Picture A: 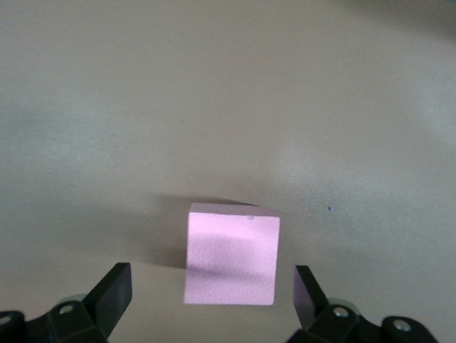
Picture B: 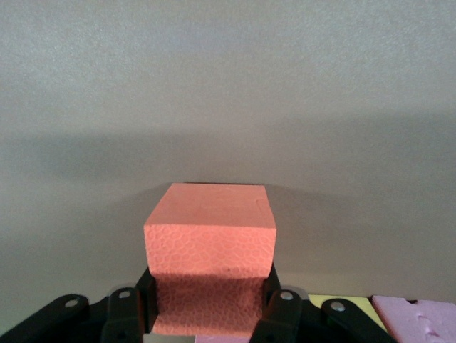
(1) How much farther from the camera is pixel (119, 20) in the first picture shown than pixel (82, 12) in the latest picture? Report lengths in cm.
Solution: 7.1
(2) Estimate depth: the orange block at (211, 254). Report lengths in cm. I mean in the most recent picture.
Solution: 12.5
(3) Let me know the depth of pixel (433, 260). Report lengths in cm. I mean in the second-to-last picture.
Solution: 26.5
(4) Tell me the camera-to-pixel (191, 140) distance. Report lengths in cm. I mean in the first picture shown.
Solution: 23.9
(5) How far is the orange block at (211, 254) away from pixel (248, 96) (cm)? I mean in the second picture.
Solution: 9.7
